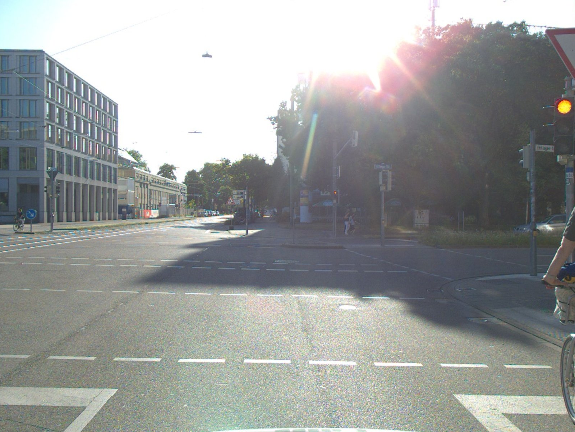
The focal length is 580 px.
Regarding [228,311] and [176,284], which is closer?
[228,311]

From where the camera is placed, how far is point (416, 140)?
4157 cm

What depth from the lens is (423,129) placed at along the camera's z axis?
139 ft

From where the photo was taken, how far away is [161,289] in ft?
38.4

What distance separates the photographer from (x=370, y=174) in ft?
144

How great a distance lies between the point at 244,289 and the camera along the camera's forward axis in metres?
11.9

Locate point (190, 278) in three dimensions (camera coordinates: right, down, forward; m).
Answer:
(-2.29, 1.41, 13.78)

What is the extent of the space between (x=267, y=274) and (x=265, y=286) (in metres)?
2.40

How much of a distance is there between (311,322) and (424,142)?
1380 inches

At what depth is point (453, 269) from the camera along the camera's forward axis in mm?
16782

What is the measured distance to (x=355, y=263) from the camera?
1838 cm

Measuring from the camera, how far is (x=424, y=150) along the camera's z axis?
41.7 metres

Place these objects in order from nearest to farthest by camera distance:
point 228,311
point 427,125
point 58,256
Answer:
point 228,311 → point 58,256 → point 427,125

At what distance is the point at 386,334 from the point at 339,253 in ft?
45.0

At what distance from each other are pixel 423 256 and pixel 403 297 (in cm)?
948

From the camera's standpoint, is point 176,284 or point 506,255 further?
point 506,255

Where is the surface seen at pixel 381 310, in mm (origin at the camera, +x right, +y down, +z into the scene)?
(1571, 1512, 9718)

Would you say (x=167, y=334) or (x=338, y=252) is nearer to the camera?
(x=167, y=334)

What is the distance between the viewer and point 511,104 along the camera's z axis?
52.8 metres

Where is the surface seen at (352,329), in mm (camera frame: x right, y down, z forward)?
(916, 1516, 8178)

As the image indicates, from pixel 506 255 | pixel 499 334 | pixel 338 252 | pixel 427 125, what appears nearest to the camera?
pixel 499 334

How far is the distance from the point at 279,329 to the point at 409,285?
594 centimetres

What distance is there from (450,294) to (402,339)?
4613 millimetres
